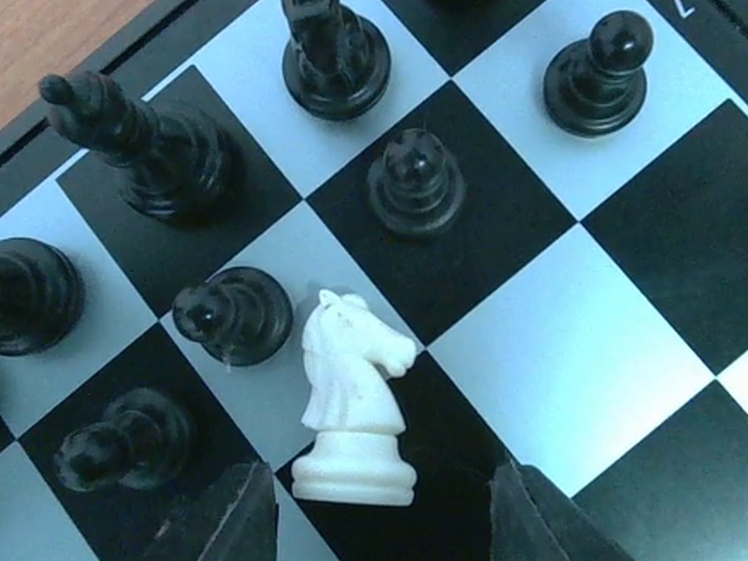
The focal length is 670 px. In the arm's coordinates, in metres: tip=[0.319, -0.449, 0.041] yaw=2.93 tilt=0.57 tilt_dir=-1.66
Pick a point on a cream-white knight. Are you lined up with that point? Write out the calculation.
Cream-white knight: at (355, 466)
Spot straight below the gripper: (385, 505)
Offset right in the picture ~ -0.004 m
Offset up in the picture ~ 0.006 m
Picture right, in the arm's axes = (cos(yaw), sin(yaw)) = (cos(2.93), sin(2.93)) = (-0.978, 0.210)
Picture up, in the arm's axes = (-sin(yaw), cos(yaw)) = (-0.210, -0.978)
Move = offset right * picture right + offset up * picture up = -0.004 * (-0.978, 0.210) + 0.006 * (-0.210, -0.978) = (0.003, -0.007) m
Target = tip + move = (0.319, -0.449) + (0.003, -0.007) = (0.322, -0.456) m
Distance to move = sqrt(0.003**2 + (-0.007)**2) = 0.008 m
Lined up (within 0.02 m)? 0.008 < 0.02, so yes
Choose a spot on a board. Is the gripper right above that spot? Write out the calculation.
Board: at (673, 312)
Spot straight below the gripper: (385, 505)
Offset right in the picture ~ 0.044 m
Offset up in the picture ~ 0.028 m
Picture right, in the arm's axes = (cos(yaw), sin(yaw)) = (cos(2.93), sin(2.93)) = (-0.978, 0.210)
Picture up, in the arm's axes = (-sin(yaw), cos(yaw)) = (-0.210, -0.978)
Move = offset right * picture right + offset up * picture up = 0.044 * (-0.978, 0.210) + 0.028 * (-0.210, -0.978) = (-0.049, -0.018) m
Target = tip + move = (0.319, -0.449) + (-0.049, -0.018) = (0.270, -0.467) m
Distance to move = sqrt((-0.049)**2 + (-0.018)**2) = 0.052 m
Lined up (within 0.02 m)? 0.052 >= 0.02, so no
